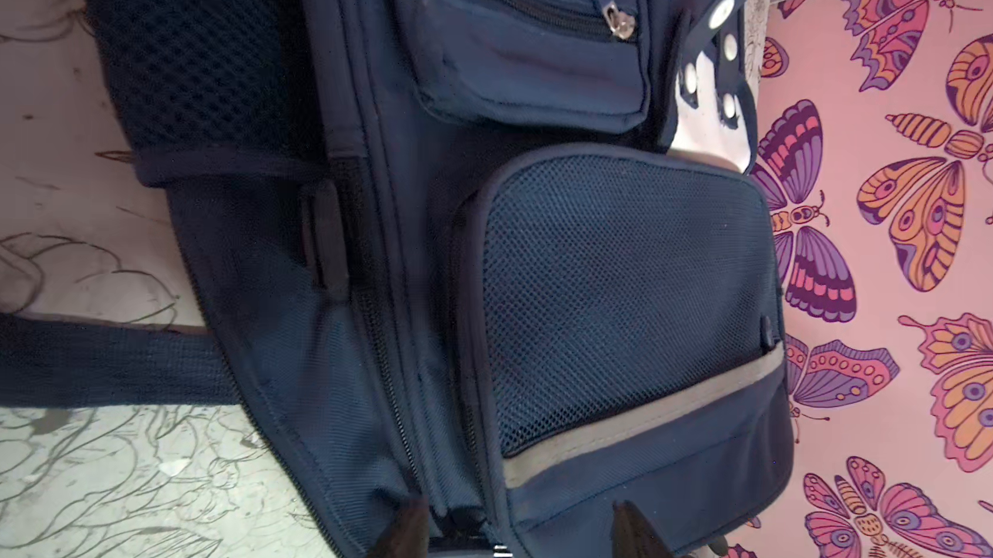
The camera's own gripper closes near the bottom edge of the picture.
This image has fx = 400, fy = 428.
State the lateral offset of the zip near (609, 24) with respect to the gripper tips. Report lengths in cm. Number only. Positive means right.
+4.1
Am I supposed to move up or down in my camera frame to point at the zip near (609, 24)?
up
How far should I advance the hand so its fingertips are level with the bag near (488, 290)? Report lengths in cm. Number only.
4.8
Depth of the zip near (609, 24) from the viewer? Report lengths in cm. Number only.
16.8
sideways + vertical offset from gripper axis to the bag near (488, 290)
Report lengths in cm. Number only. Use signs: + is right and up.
(-0.8, +3.5)
